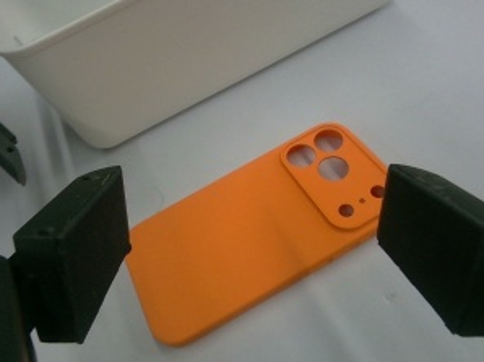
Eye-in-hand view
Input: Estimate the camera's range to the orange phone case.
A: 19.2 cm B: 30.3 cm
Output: A
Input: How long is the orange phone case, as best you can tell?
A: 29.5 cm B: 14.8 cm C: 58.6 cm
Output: B
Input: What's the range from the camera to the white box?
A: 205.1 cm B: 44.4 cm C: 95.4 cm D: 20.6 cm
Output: D
